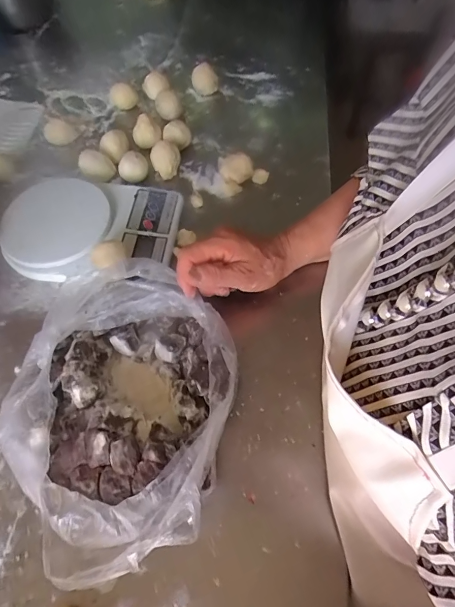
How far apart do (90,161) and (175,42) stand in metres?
0.36

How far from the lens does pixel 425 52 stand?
1.44 m

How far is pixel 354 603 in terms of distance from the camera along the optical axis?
308 millimetres

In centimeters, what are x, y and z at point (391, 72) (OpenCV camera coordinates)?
(63.3, -88.8, 146.3)

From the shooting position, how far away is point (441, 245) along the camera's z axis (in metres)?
0.23

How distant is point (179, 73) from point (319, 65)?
243 millimetres

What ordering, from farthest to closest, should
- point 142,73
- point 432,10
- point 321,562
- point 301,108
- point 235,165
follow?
1. point 432,10
2. point 142,73
3. point 301,108
4. point 235,165
5. point 321,562

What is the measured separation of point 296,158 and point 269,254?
0.741 feet

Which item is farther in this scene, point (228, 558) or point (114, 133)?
point (114, 133)

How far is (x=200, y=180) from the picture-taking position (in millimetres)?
543

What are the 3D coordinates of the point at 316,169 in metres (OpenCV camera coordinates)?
(0.129, -0.193, 0.549)

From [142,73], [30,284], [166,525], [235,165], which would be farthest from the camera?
[142,73]

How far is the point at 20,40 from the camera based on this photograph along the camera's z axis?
728 mm

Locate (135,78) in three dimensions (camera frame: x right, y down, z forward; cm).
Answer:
(-16.2, -39.5, 66.7)

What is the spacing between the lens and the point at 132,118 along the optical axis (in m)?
0.64

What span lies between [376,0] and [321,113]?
120.3cm

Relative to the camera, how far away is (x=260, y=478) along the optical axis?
0.35 metres

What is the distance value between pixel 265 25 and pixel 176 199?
476 mm

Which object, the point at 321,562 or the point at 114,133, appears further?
the point at 114,133

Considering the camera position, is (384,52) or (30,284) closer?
(30,284)

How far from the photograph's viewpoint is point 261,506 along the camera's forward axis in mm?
340

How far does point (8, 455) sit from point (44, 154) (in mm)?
433

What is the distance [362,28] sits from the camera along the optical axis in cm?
139.3
